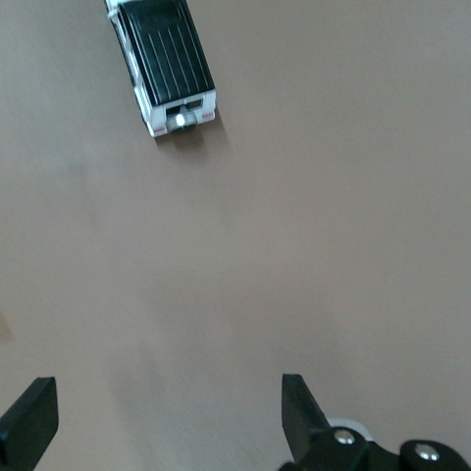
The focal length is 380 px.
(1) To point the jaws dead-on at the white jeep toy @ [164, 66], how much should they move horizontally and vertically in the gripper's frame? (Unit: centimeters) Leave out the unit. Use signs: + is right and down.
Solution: -1.0, -16.5
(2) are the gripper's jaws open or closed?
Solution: the jaws are open, with a wide gap between them.
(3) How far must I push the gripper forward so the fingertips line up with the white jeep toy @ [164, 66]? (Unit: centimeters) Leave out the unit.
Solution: 9.1
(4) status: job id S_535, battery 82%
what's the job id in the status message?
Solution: the job id is S_535.
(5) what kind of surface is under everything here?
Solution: a plain, smooth beige surface
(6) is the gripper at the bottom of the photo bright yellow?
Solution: no, the gripper is black.
